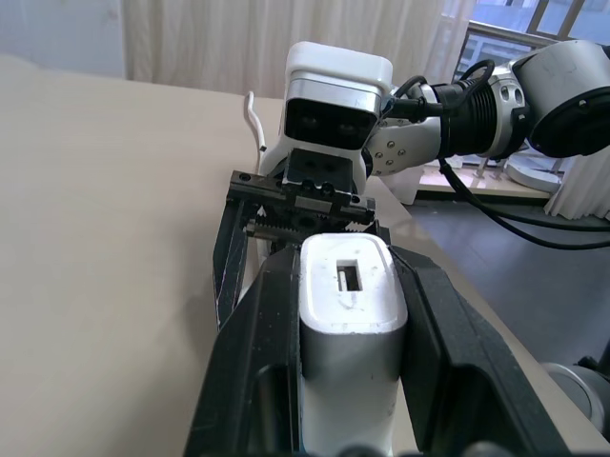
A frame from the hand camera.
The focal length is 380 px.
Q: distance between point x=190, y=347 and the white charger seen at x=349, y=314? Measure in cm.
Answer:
They're about 13.5 cm apart.
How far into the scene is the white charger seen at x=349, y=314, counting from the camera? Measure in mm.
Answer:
The camera is 75 mm from the white charger seen at x=349, y=314.
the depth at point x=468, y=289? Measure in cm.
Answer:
That's 25.3 cm.
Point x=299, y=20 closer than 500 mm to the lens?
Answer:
No
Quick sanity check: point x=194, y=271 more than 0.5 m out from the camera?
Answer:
No
